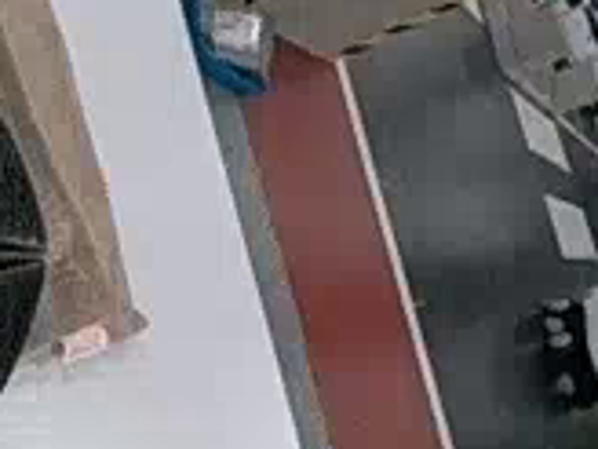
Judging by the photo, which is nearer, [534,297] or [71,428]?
[71,428]

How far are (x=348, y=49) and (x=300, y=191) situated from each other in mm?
780

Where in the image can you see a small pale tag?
(85,344)

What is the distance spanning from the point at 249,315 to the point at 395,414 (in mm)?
2244

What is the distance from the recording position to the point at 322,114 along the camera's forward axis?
2940 millimetres

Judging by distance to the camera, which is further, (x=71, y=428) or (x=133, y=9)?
(x=133, y=9)

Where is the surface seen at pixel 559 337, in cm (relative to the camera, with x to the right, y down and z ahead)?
(158.9, 69.4, 477.9)

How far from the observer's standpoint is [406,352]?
2.915 meters

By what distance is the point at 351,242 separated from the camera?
2.801 meters

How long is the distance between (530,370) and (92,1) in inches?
170.44

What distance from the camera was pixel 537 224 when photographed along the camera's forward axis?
19.454 feet

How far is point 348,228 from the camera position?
2.819m

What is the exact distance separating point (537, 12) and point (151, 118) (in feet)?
22.616

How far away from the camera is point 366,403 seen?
2499 millimetres

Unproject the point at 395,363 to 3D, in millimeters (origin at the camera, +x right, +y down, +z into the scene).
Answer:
(345, 498, 2814)

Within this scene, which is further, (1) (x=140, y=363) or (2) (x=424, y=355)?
(2) (x=424, y=355)

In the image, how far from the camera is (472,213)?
14.445 ft

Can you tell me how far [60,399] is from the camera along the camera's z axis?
379 millimetres
